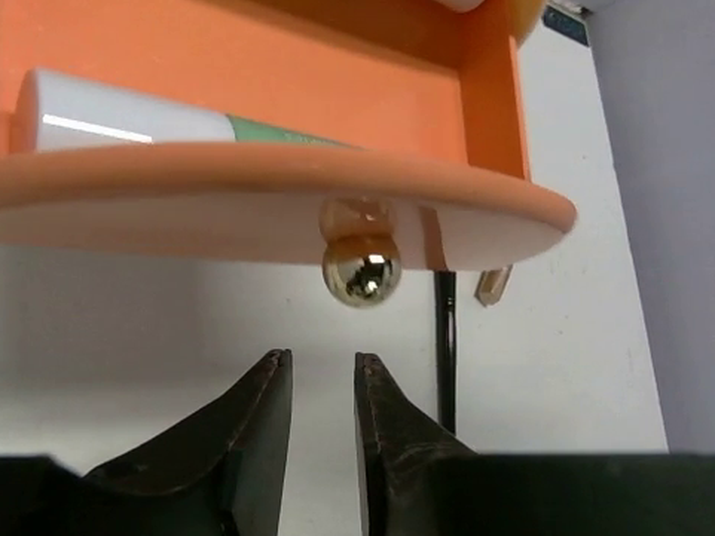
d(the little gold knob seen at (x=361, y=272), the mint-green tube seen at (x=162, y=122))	6.2 cm
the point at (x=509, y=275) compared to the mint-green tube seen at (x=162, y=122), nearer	the mint-green tube seen at (x=162, y=122)
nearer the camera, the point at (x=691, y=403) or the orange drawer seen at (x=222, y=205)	the orange drawer seen at (x=222, y=205)
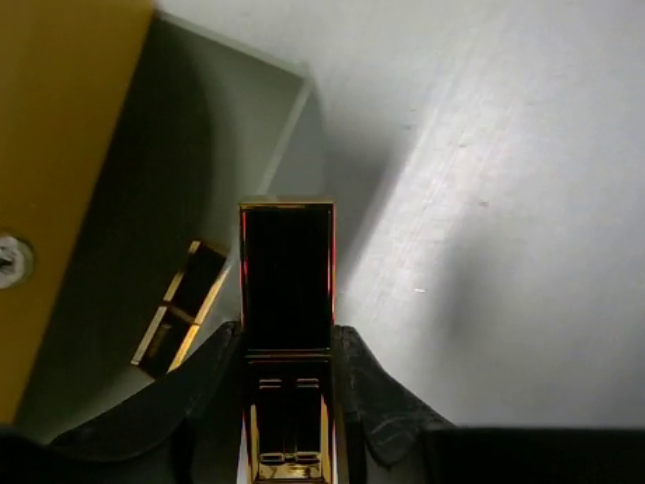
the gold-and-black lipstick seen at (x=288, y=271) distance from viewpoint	13.0 cm
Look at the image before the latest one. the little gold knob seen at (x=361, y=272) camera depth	15.7 cm
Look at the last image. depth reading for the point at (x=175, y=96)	24.1 cm
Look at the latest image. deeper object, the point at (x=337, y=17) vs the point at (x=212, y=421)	the point at (x=337, y=17)
